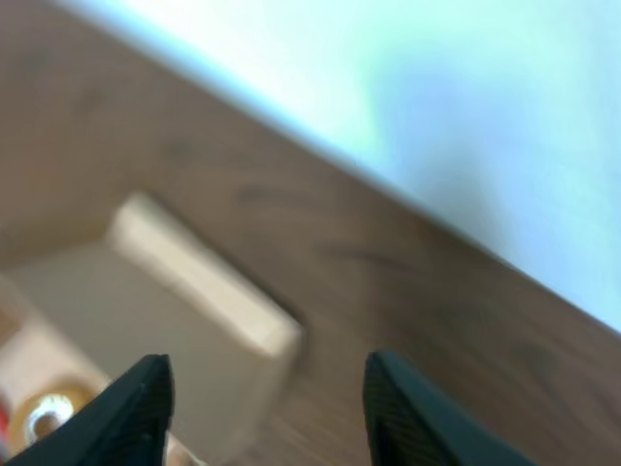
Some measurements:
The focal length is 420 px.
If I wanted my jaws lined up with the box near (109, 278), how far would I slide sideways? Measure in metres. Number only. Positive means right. -0.130
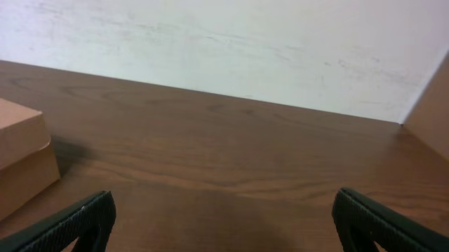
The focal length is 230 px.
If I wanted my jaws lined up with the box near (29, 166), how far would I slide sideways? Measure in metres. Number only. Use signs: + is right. -0.213
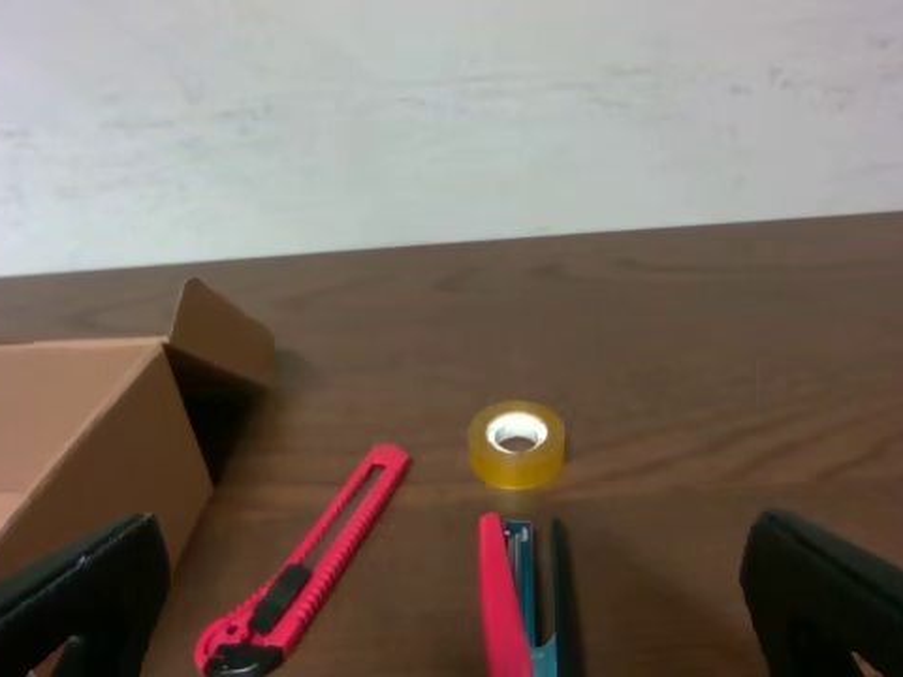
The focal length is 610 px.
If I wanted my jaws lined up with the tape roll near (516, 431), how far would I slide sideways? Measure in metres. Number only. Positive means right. 0.037
